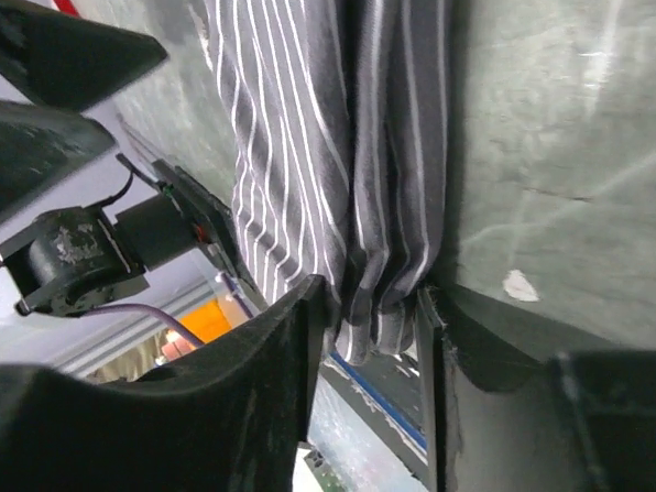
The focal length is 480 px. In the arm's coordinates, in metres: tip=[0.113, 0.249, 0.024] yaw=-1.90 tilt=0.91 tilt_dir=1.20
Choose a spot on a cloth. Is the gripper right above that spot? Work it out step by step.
Cloth: at (328, 30)
Where the gripper would land: (372, 285)
Offset right in the picture: about -0.010 m
Offset up in the picture: about 0.078 m
Picture right, in the arm's axes = (cos(yaw), sin(yaw)) = (cos(-1.90), sin(-1.90)) = (-0.323, -0.946)
Picture up, in the arm's axes = (-sin(yaw), cos(yaw)) = (0.946, -0.323)
Move = offset right * picture right + offset up * picture up = -0.010 * (-0.323, -0.946) + 0.078 * (0.946, -0.323) = (0.077, -0.016) m
New position = tip + move = (0.113, 0.249) + (0.077, -0.016) = (0.190, 0.233) m
Length of the move = sqrt(0.077^2 + (-0.016)^2) = 0.079 m
Lined up (within 0.02 m)? 0.079 >= 0.02, so no
